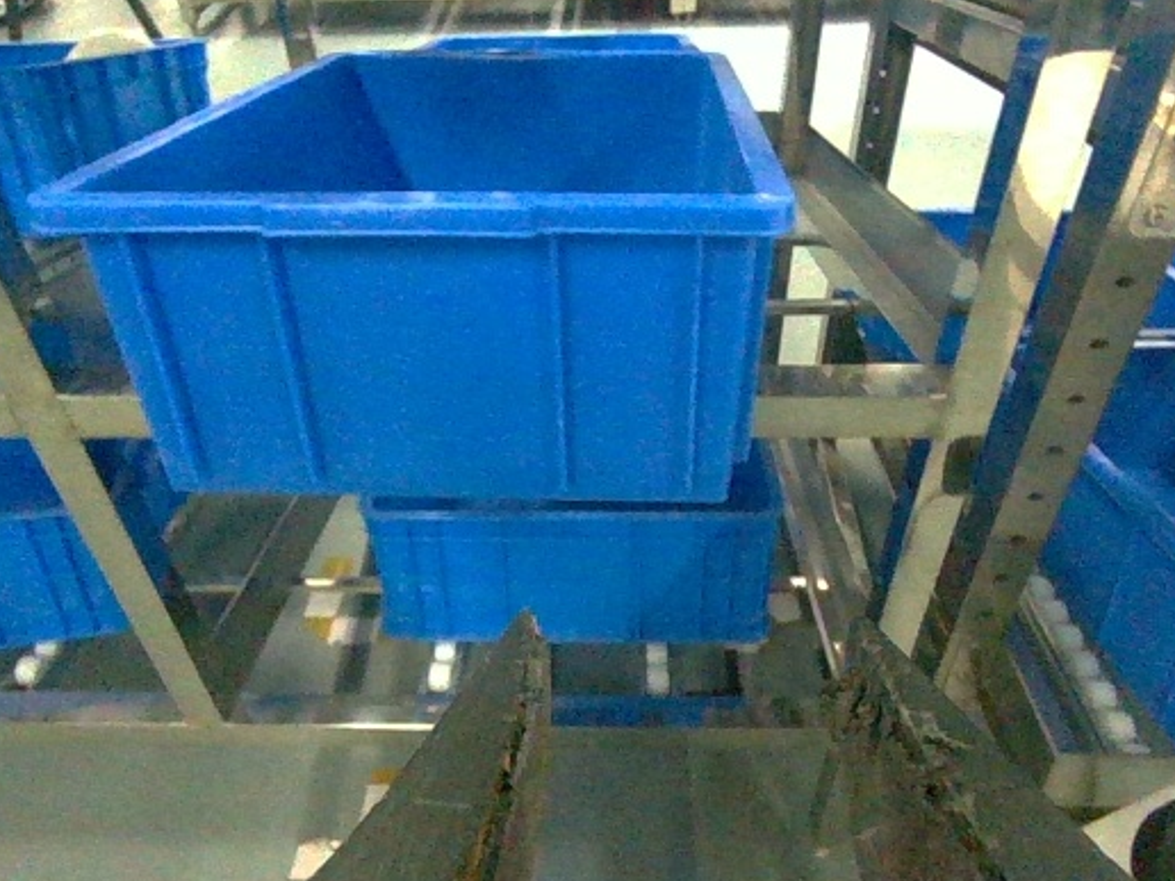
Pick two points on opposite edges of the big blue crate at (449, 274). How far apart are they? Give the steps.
True size: about 32.3 cm
Opposite edges: (96, 271), (765, 277)
Size in pixels = sqrt((765 - 96)^2 + (277 - 271)^2) = 669 px
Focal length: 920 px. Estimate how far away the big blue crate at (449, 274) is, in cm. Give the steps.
Depth = focal length * true size / size in pixels = 920 * 32.3 / 669 = 44.4 cm
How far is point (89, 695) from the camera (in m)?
0.930
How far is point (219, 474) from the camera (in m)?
0.502
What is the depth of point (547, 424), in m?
0.470
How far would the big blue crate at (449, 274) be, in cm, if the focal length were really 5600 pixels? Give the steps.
Depth = focal length * true size / size in pixels = 5600 * 32.3 / 669 = 270.4 cm
